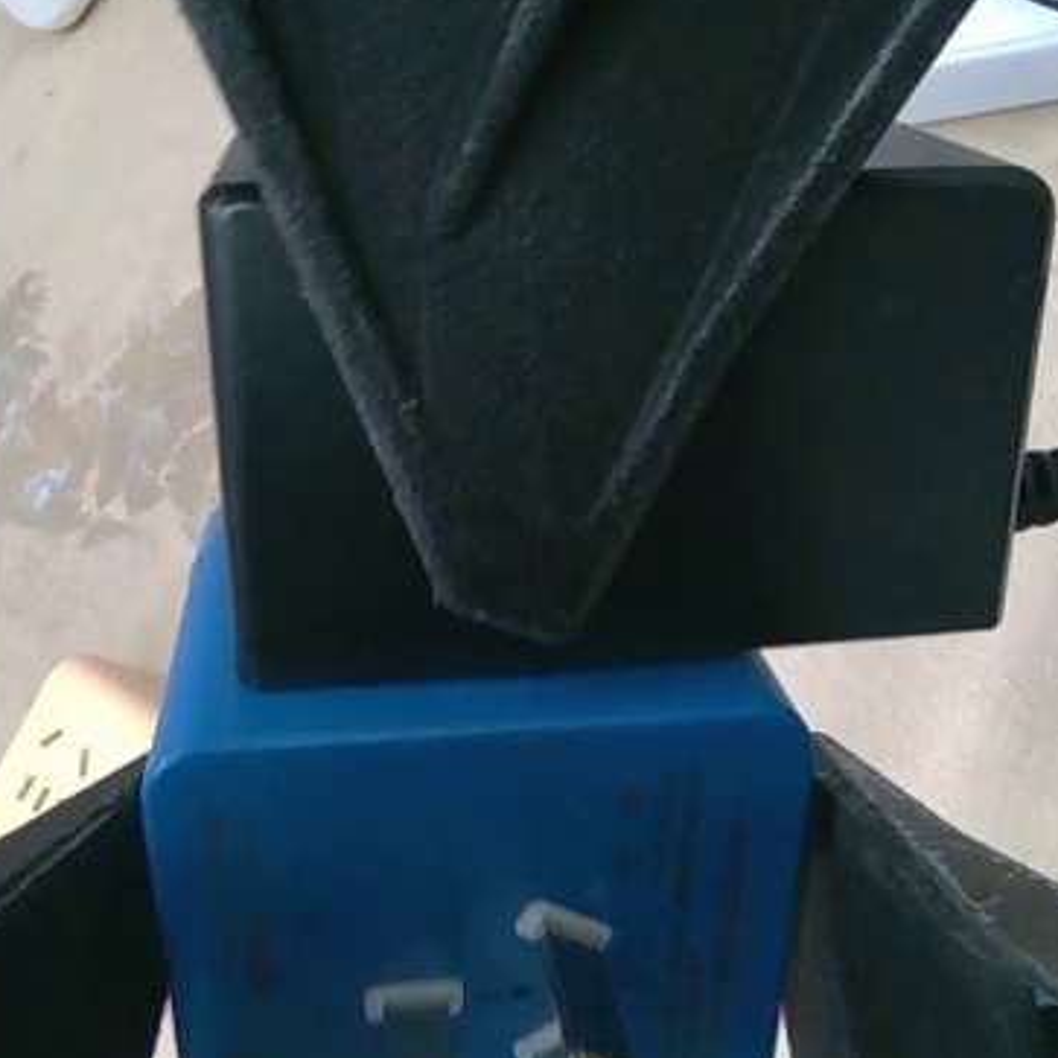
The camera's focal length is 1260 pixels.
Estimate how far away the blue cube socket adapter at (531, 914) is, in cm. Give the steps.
Physical span ≈ 6.0 cm
Edges: (154, 864), (786, 949)
Span in the image = √((786 − 154)² + (949 − 864)²) = 638 px
Distance = focal length × physical span / span in the image = 1260 × 6.0 / 638 = 11.8 cm
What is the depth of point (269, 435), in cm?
10.1
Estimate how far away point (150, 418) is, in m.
0.42
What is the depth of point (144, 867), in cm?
12.5
